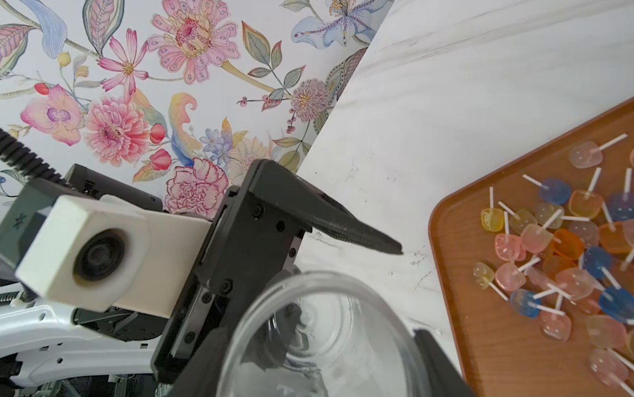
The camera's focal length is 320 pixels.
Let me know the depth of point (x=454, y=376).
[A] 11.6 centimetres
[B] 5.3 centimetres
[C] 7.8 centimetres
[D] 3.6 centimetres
C
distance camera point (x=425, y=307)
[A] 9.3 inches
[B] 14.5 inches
B
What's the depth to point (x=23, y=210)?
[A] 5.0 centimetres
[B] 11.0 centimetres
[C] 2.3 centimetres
B
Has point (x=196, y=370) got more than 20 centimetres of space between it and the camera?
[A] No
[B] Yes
A
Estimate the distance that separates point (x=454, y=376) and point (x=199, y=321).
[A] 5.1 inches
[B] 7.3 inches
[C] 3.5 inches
A
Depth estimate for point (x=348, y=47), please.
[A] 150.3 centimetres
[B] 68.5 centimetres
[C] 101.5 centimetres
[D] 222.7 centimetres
B
